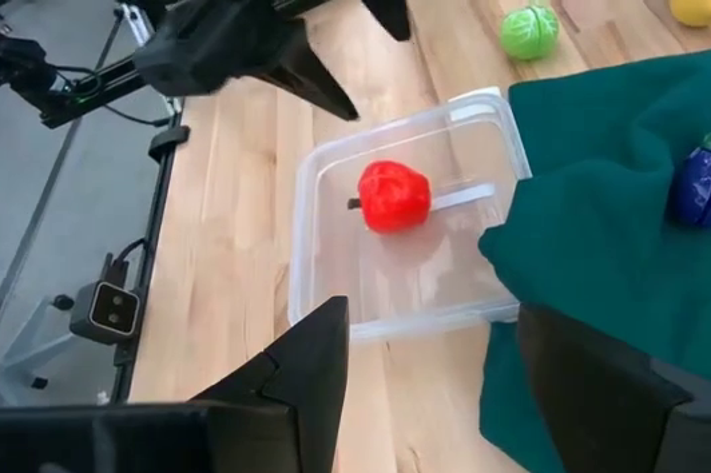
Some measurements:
Input: Imagine wiping the image blank with a sideways stroke beginning at the left border. Does the teal cloth located at (702, 294) vanish ahead of the centre point?
Output: no
Input: Which way should a wrist camera swing, right or left, to re-center its view from the red tomato located at (393, 201) to the purple eggplant?
Output: right
Input: If air were blown at the purple eggplant from the photo's middle outward, which way would the purple eggplant be pushed, right or left?
Output: right
